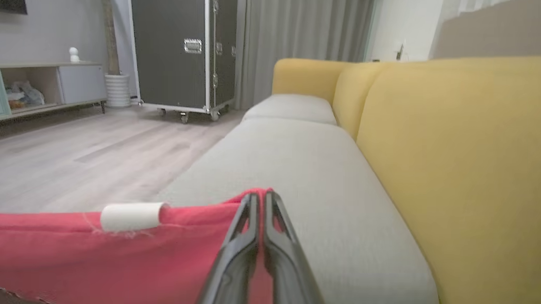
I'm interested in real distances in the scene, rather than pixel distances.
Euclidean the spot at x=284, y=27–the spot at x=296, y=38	0.18 metres
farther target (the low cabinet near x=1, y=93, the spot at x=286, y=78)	The spot at x=286, y=78
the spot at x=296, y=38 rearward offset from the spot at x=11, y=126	1.25 metres
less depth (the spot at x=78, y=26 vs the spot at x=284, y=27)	The spot at x=78, y=26
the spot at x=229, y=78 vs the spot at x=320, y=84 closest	The spot at x=320, y=84
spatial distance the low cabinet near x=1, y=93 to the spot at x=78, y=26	1.32 metres
